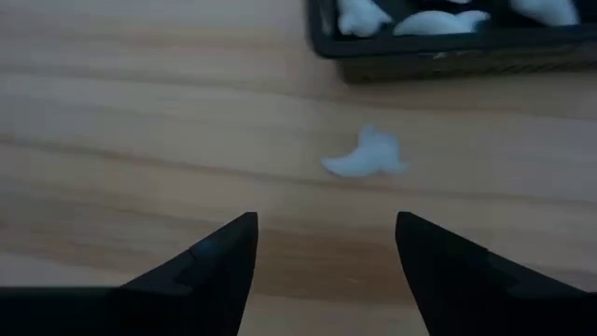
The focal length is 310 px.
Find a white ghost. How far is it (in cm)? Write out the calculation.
Location: (371, 159)
Opposite edges: (361, 128), (366, 176)
Size in the image = sqrt((366 - 361)**2 + (176 - 128)**2) = 48 px
Real size ~ 2.2 cm
Distance = focal length * real size / size in the image = 310 * 2.2 / 48 = 14.2 cm
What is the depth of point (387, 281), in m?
0.131
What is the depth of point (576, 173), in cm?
13.1
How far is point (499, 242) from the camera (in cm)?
13.0
